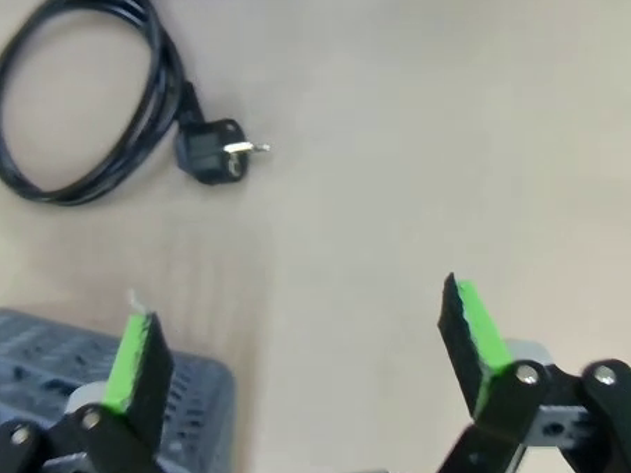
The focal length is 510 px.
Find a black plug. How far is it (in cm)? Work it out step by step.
Location: (215, 151)
Edge pixels: (177, 119), (244, 174)
Size in pixels = √((244 - 177)² + (174 - 119)²) = 87 px
Physical size ≈ 5.2 cm
Distance = focal length · physical size / size in pixels = 510 · 5.2 / 87 = 30.5 cm
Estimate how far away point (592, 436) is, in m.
0.085
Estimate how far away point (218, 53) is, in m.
0.303
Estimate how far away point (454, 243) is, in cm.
30.6
